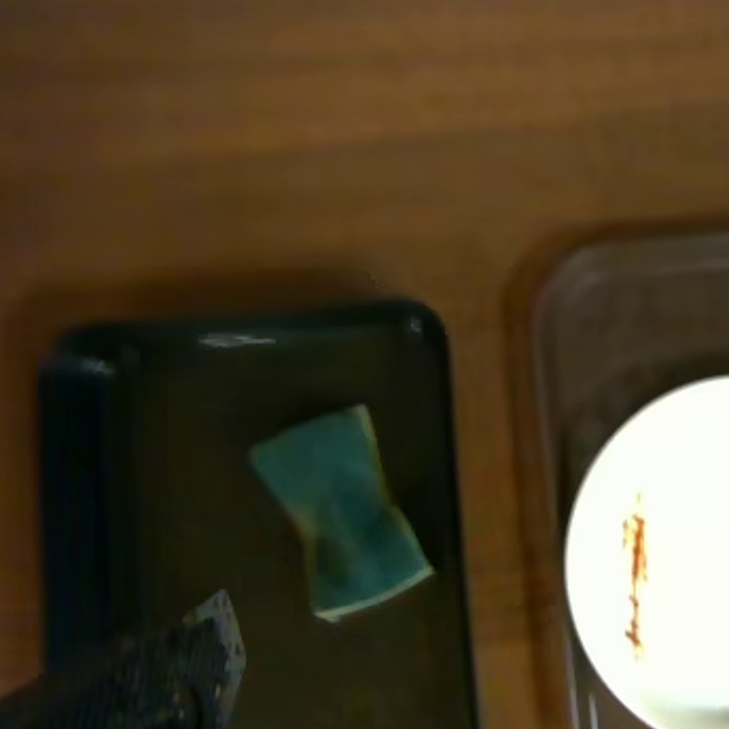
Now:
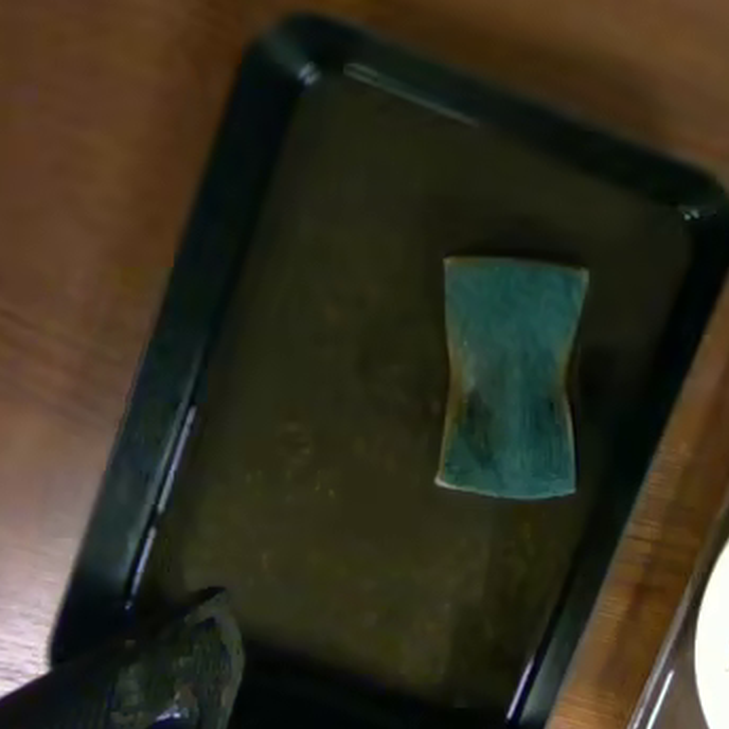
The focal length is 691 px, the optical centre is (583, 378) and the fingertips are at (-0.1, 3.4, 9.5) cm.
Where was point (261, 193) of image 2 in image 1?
[100, 467]
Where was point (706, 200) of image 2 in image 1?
[417, 315]
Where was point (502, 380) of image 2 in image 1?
[328, 517]
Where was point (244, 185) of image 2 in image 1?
[81, 467]
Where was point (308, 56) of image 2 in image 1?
[97, 356]
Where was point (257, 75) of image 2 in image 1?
[56, 384]
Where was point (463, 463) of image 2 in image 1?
[324, 592]
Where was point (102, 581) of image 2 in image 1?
out of view
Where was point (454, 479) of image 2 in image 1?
[323, 608]
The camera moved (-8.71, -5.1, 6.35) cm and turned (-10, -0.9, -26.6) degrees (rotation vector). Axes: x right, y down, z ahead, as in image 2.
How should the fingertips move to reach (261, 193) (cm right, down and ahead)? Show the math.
Same point in image 1: (100, 467)
Lens distortion: small
Without the rotation = (100, 467) rotated by (10, 0.9, 26.6) degrees = (145, 125)
Parallax in x = 145 - 261 = -116 px
Pixels from centre = 145 - 583 = -438 px
Depth = (focal length * move right - pixels from centre * move ahead) / parallax = (691 * (-8.71) - (-438) * 6.35) / (-116) = (-6018.61 - (-2781.3)) / (-116) = -3237.31 / (-116) = 27.9 cm
Right of the camera = (x - centre x) * depth / focal length = (261 - 583) * 27.9 / 691 = -13.0 cm
Down from the camera = (y - centre y) * depth / focal length = (193 - 378) * 27.9 / 691 = -7.5 cm
Offset = (right, down, depth) - fingertips = (-13.0, -7.5, 27.9) - (-0.1, 3.4, 9.5) = (-12.9, -10.9, 18.4) cm
Is that point where the fingertips would close? no
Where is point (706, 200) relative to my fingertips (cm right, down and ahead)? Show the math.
Same point in image 1: (417, 315)
Lens distortion: small
Without the rotation = (417, 315) rotated by (10, 0.9, 26.6) degrees = (497, 126)
Parallax in x = 497 - 706 = -209 px
Pixels from centre = 497 - 583 = -86 px
Depth = (focal length * move right - pixels from centre * move ahead) / parallax = (691 * (-8.71) - (-86) * 6.35) / (-209) = (-6018.61 - (-546.1)) / (-209) = -5472.51 / (-209) = 26.2 cm
Right of the camera = (x - centre x) * depth / focal length = (706 - 583) * 26.2 / 691 = 4.7 cm
Down from the camera = (y - centre y) * depth / focal length = (200 - 378) * 26.2 / 691 = -6.7 cm
Offset = (right, down, depth) - fingertips = (4.7, -6.7, 26.2) - (-0.1, 3.4, 9.5) = (4.8, -10.1, 16.7) cm
Is that point where the fingertips would close? no
